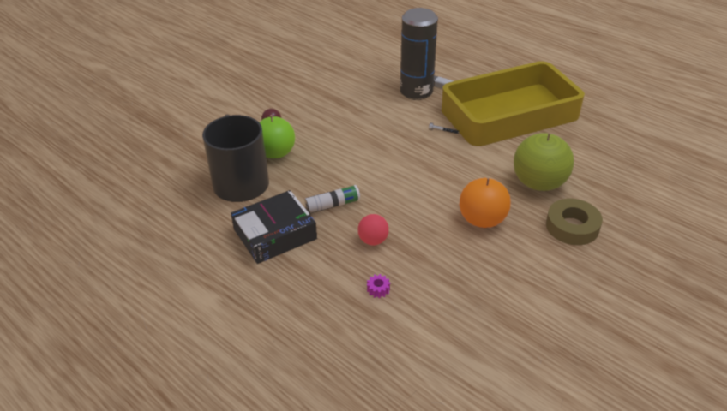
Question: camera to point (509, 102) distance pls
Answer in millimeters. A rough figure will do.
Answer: Roughly 1092 mm from the viewpoint.

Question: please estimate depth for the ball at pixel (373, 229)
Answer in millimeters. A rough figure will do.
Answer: Roughly 842 mm.

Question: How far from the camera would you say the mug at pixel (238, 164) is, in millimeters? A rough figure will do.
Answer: About 890 mm.

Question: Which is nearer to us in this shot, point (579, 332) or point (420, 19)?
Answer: Point (579, 332) is in front.

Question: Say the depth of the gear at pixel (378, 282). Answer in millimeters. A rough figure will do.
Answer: Depth: 816 mm.

